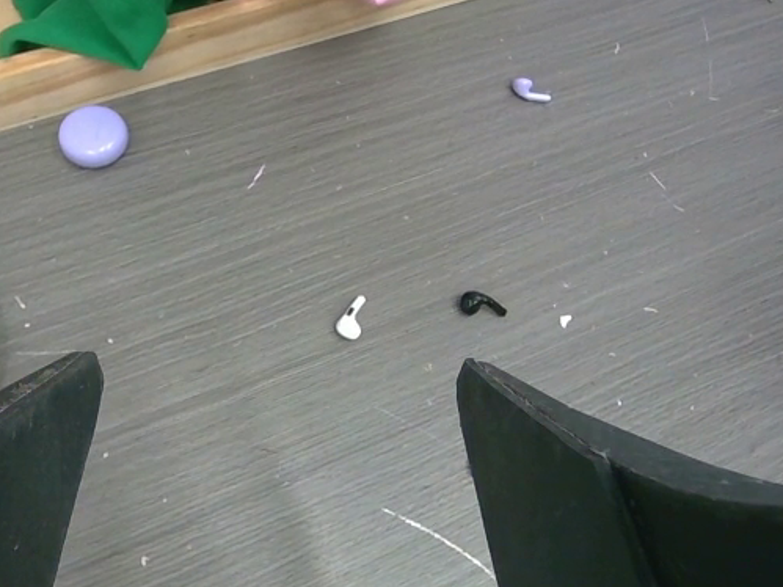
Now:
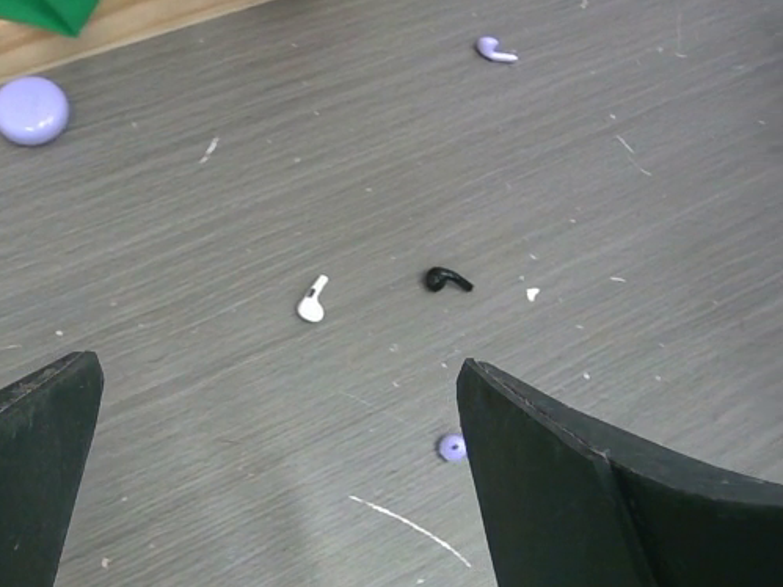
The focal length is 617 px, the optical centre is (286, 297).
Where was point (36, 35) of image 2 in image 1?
[103, 68]
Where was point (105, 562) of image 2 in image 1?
[144, 560]
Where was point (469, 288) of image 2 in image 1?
[503, 312]
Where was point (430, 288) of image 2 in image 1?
[465, 311]
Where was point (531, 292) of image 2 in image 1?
[564, 319]
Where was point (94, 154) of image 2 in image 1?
[150, 177]
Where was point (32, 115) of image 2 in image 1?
[94, 140]
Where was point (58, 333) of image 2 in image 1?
[109, 341]
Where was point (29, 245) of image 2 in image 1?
[86, 258]
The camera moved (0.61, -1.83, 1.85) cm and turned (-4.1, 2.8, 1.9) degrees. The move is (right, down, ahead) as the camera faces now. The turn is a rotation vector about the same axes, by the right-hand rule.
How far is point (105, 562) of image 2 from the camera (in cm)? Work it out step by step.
Match in image 1: (144, 560)
Lens distortion: small
Corrected for the turn = (144, 560) rotated by (4.1, -2.8, -1.9) degrees = (124, 517)
Parallax in y = 517 - 562 = -45 px
Pixels from centre = 517 - 297 = 220 px
Depth = (focal length × move down - pixels from centre × move ahead) / parallax = (617 × (-1.83) - 220 × 1.85) / (-45) = (-1129.11 - 407) / (-45) = -1536.11 / (-45) = 34.1 cm
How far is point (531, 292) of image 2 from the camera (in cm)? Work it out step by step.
Match in image 1: (564, 319)
Lens distortion: small
Corrected for the turn = (564, 319) rotated by (4.1, -2.8, -1.9) degrees = (528, 266)
Parallax in y = 266 - 292 = -26 px
Pixels from centre = 266 - 297 = -31 px
Depth = (focal length × move down - pixels from centre × move ahead) / parallax = (617 × (-1.83) - (-31) × 1.85) / (-26) = (-1129.11 - (-57.35)) / (-26) = -1071.76 / (-26) = 41.2 cm
